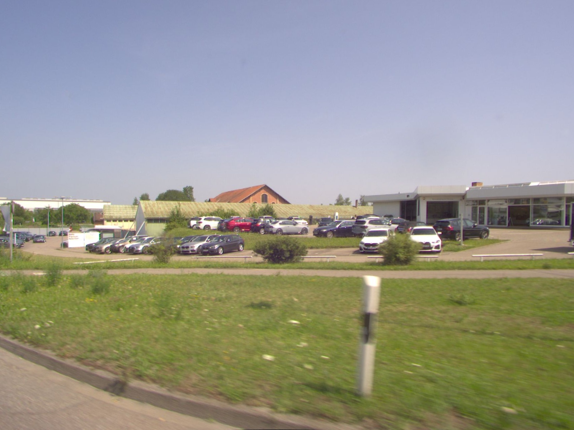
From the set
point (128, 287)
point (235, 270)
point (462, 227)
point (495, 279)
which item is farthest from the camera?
point (462, 227)

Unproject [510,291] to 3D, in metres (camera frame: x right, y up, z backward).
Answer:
(5.72, -1.90, -9.21)

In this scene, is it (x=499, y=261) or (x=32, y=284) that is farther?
(x=499, y=261)

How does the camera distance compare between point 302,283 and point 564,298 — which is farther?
point 302,283

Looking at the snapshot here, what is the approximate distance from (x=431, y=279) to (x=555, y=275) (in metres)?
4.29

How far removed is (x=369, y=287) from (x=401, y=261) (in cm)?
556

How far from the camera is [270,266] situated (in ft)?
50.1

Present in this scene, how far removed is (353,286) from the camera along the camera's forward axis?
10019 millimetres

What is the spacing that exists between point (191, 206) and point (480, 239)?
170 feet

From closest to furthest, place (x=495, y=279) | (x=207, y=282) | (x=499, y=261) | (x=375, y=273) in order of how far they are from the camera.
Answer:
(x=207, y=282) < (x=495, y=279) < (x=375, y=273) < (x=499, y=261)

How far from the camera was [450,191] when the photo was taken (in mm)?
46937

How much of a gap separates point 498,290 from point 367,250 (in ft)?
41.1

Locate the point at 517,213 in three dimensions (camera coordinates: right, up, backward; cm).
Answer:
(3661, 24, -5741)

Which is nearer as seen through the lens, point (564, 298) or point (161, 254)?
point (564, 298)

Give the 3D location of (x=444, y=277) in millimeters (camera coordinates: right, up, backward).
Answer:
(5011, -1906, -11380)

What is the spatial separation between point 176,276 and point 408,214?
65.4m

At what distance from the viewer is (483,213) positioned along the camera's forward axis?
158ft

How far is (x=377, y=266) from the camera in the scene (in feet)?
47.3

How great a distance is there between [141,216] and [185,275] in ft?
189

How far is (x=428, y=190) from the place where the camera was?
1876 inches

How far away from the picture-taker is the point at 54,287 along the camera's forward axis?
24.8ft

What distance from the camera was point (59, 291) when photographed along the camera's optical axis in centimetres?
683

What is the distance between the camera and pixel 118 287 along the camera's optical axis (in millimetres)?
8136
